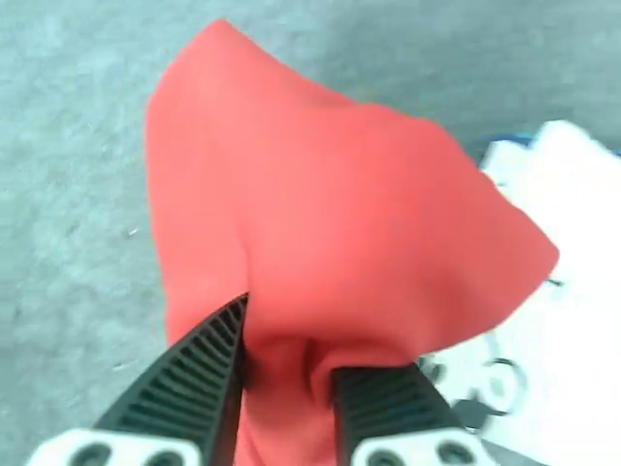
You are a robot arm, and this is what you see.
Depth comparison of the spot at (463, 449) and the spot at (38, 318): the farther is the spot at (38, 318).
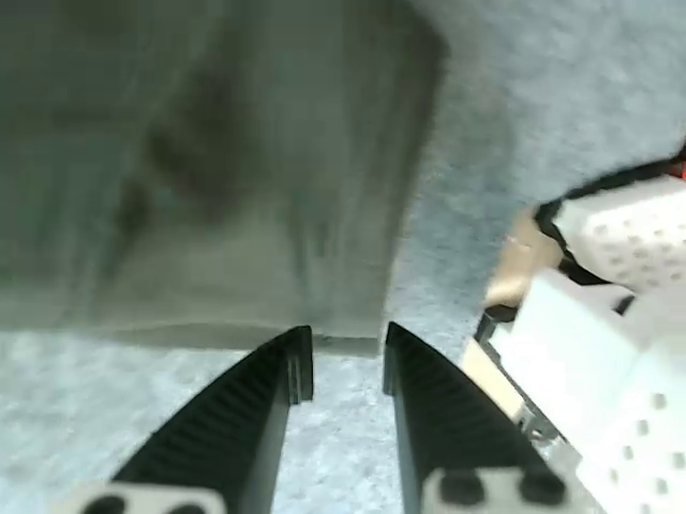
Depth comparison of the spot at (245, 332) and the olive shirt at (214, 160): the farther is the spot at (245, 332).
